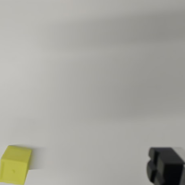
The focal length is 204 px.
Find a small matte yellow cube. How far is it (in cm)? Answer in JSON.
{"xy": [15, 166], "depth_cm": 41.1}
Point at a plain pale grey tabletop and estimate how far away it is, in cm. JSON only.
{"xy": [70, 72], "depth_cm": 42.0}
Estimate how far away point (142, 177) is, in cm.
47.9
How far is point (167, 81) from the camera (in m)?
0.426
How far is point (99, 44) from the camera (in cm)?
40.7
